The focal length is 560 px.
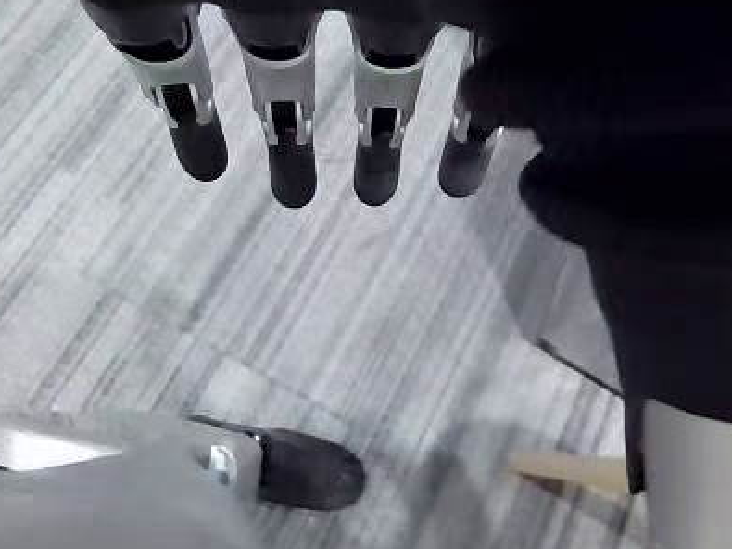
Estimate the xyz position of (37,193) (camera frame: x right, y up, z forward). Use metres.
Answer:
(-0.326, 0.081, 0.583)

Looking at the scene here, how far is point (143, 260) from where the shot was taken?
57.7 centimetres

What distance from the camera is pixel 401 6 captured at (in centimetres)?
7.7

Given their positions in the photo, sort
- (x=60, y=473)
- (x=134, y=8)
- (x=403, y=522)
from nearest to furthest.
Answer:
(x=134, y=8) → (x=60, y=473) → (x=403, y=522)

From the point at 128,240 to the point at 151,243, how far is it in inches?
0.84

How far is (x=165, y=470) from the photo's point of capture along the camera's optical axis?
0.267m

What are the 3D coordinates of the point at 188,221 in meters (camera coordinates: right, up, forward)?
(-0.184, 0.055, 0.594)

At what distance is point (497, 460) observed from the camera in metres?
0.576

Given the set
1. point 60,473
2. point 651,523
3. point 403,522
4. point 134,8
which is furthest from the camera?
point 403,522

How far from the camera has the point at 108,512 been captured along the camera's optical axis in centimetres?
21.6

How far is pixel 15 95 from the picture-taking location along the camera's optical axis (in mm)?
604

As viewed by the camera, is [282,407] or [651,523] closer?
[651,523]

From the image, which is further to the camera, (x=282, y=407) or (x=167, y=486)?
(x=282, y=407)

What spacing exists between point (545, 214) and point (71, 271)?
0.591 meters

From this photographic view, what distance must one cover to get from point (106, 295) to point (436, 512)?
0.388 m

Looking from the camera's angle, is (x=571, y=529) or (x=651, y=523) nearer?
(x=651, y=523)

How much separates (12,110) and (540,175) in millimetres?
678

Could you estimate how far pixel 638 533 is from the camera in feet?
1.902

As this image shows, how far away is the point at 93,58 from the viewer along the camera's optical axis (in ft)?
2.055

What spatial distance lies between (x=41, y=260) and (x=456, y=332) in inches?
16.53

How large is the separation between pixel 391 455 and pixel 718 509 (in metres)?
0.532

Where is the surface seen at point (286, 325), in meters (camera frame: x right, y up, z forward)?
(-0.081, -0.052, 0.579)

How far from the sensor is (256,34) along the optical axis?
112mm
